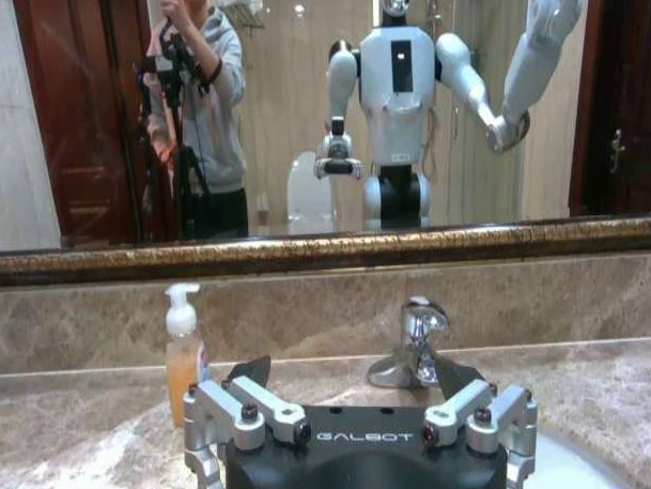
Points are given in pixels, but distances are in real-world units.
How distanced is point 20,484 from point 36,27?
0.98 m

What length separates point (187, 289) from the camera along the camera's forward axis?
1.383 ft

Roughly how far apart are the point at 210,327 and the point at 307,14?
170.1 cm

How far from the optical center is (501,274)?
1.604 feet

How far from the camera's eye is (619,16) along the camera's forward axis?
114.3cm

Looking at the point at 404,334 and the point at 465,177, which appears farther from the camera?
the point at 465,177

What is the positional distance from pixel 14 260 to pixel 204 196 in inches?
31.51

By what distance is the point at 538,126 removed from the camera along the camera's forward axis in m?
1.53

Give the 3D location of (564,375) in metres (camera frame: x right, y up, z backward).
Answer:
(0.319, -0.131, -0.449)

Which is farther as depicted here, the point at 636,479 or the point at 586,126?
the point at 586,126

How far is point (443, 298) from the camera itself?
50.2 centimetres

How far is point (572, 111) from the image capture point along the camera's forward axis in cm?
133.4

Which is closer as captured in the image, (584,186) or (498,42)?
(584,186)

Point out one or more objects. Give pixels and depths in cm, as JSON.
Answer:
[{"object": "tap", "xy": [417, 345], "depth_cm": 41.4}]

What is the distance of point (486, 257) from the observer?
0.49 m

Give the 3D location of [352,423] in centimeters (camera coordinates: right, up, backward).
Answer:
(0.9, -4.6, -11.8)

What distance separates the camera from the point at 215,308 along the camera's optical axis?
51.4 centimetres

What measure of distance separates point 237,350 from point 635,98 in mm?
1363
